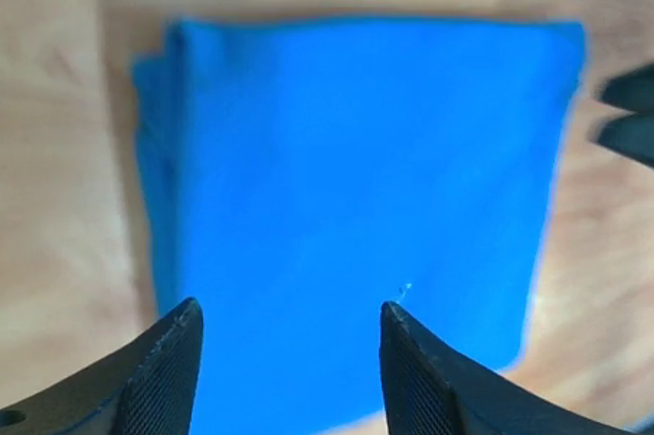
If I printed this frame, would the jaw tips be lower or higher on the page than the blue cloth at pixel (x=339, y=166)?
In the frame, the jaw tips appear lower than the blue cloth at pixel (x=339, y=166).
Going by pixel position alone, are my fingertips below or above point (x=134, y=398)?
In the shot, the fingertips are above point (x=134, y=398).
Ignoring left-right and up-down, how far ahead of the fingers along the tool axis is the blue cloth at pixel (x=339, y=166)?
I'd say 10.5 cm.
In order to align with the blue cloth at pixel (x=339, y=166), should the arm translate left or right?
Confirmed: right.
